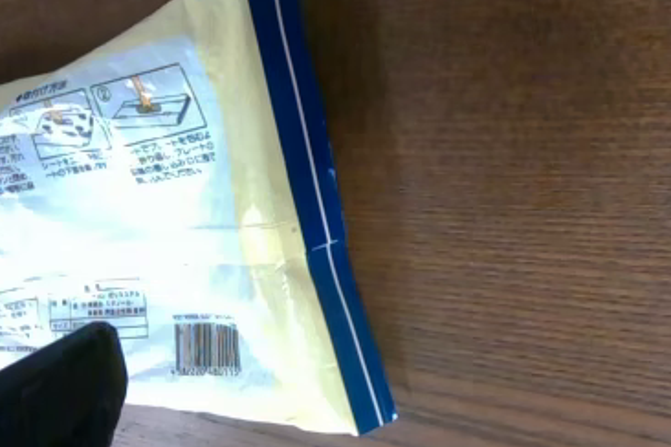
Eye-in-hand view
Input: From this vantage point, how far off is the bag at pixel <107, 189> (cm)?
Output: about 18.2 cm
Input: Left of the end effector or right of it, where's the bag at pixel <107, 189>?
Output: left
